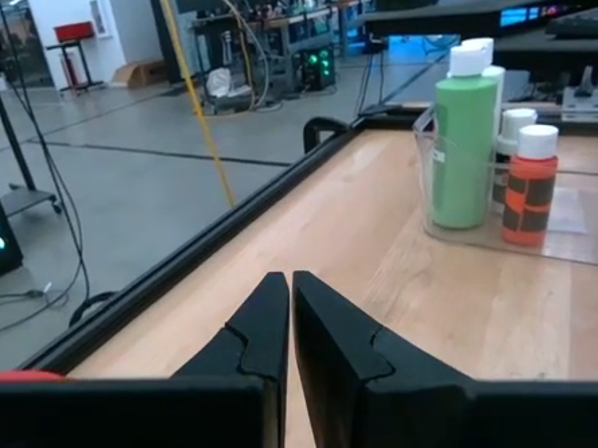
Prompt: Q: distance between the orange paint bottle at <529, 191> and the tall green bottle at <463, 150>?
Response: 6.4 centimeters

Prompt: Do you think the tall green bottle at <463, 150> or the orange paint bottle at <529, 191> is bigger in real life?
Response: The tall green bottle

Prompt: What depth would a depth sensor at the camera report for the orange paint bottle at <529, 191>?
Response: 35.8 centimeters

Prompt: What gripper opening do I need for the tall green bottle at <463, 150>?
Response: 5.1 centimeters

